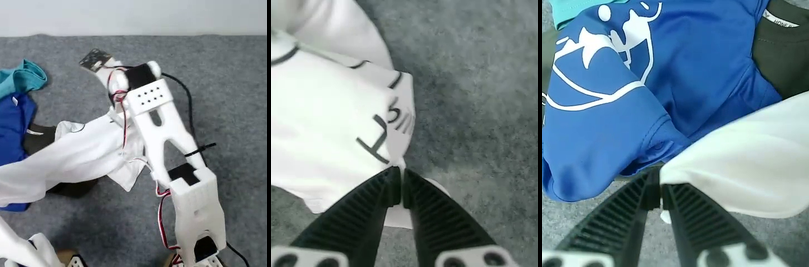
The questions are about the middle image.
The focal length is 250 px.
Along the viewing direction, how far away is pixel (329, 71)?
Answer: 13.8cm
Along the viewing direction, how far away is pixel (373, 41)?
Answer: 17.9cm
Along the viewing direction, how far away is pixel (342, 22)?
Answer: 17.0cm
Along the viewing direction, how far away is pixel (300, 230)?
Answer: 23.1cm
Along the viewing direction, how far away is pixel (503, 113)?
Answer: 20.7cm
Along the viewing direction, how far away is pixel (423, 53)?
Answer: 19.2cm
